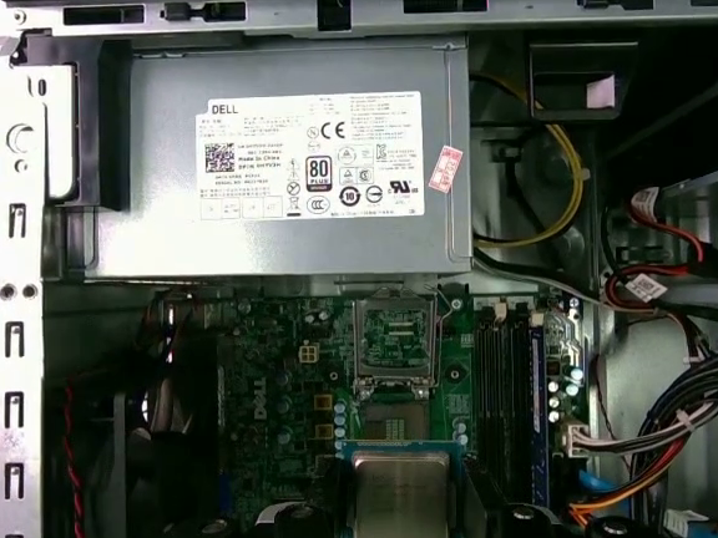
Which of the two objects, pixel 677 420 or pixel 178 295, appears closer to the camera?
pixel 677 420

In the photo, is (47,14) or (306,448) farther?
(306,448)

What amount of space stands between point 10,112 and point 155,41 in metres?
0.051

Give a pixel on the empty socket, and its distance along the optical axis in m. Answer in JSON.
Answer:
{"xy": [395, 339], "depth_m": 0.306}

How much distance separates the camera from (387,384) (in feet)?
0.978

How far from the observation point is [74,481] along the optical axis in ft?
0.530

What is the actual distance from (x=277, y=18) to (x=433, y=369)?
20.4 centimetres

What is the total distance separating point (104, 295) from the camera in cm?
20.2

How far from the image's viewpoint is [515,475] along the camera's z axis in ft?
0.965

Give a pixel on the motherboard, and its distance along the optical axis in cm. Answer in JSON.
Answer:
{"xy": [288, 365], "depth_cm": 30.3}

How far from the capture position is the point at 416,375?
0.302m

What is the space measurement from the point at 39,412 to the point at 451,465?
129mm

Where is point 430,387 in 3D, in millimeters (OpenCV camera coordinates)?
(44, 73, 300)

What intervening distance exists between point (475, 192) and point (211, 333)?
7.28 inches

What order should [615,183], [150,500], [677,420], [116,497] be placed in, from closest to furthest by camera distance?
1. [116,497]
2. [150,500]
3. [677,420]
4. [615,183]

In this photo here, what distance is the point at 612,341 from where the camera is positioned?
1.004 feet

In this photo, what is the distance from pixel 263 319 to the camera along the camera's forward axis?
0.310m

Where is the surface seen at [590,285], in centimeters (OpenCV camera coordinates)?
(14.8, 1.1, 30.9)

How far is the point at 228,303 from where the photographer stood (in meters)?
0.313
